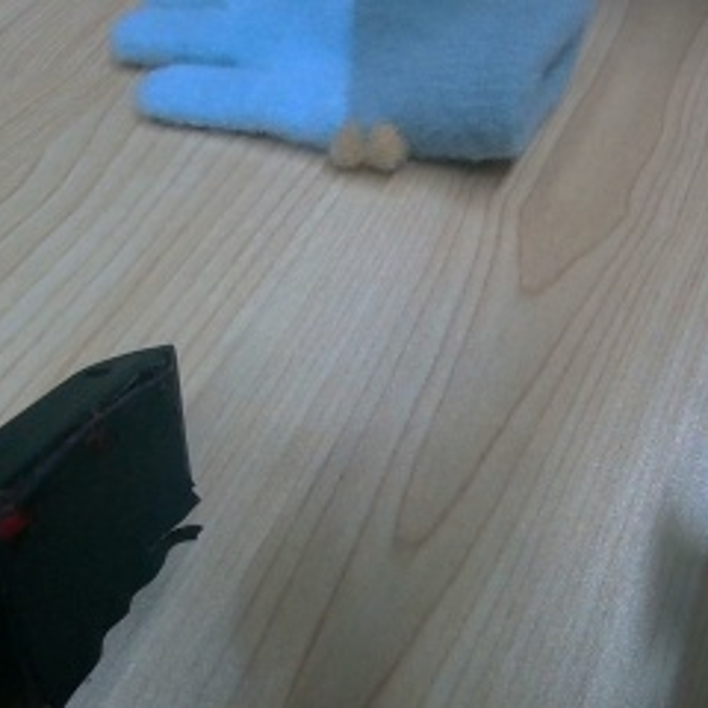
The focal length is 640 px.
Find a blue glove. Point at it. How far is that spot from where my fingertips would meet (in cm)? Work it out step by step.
Where the fingertips would meet: at (485, 397), depth ~ 11.4 cm
Blue glove: at (376, 81), depth ~ 15.5 cm
Forward = object depth - fingertip depth = 15.5 - 11.4 = 4.1 cm
Right of the fingertips ~ -2.3 cm
Down from the fingertips ~ -7.4 cm
Total distance = sqrt(forward**2 + right**2 + down**2) = sqrt(4.1**2 + (-2.3)**2 + (-7.4)**2) = 8.8 cm
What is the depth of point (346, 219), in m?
0.15
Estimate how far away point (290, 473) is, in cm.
11.7
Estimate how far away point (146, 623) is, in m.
0.10
